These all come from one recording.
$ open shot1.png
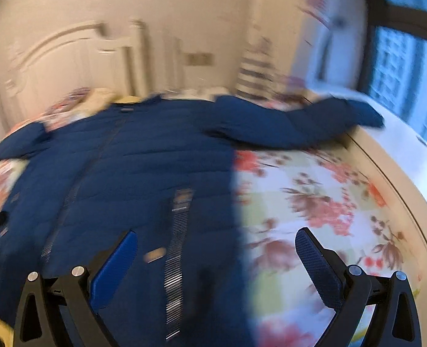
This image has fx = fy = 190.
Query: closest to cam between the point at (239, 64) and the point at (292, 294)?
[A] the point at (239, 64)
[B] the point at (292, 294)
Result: B
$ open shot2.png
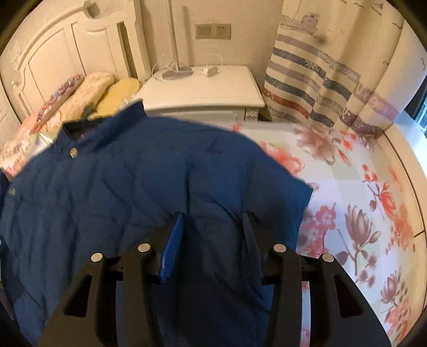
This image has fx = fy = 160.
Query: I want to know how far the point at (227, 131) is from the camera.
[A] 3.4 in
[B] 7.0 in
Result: B
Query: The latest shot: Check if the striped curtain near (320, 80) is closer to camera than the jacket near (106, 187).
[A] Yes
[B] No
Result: B
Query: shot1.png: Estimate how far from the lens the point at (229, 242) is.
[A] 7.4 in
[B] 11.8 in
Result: A
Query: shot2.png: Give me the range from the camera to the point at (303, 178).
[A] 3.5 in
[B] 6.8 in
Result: B
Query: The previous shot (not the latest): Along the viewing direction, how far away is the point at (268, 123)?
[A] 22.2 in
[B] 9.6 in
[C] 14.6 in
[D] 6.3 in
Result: C
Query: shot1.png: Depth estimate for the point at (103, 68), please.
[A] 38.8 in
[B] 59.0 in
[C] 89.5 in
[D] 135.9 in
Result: A
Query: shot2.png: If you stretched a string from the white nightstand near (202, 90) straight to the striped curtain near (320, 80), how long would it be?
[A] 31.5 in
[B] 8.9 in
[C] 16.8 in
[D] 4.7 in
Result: C
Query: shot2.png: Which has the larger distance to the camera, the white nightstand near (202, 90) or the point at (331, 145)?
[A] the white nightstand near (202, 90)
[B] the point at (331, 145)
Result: A
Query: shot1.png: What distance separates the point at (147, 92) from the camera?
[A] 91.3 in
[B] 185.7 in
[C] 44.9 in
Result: C
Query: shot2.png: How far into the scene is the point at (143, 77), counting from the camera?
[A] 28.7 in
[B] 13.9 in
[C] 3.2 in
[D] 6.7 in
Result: A
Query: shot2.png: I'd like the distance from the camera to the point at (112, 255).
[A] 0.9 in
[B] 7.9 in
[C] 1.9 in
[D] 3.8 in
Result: D
